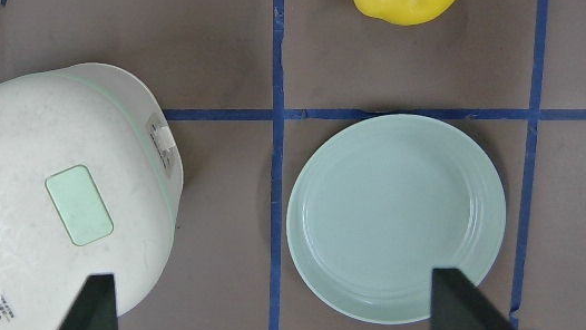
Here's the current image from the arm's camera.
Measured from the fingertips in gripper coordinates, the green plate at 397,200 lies 14.4 cm to the right, 7.3 cm down and 32.5 cm forward.
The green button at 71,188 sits 17.3 cm from the gripper's fingertips.
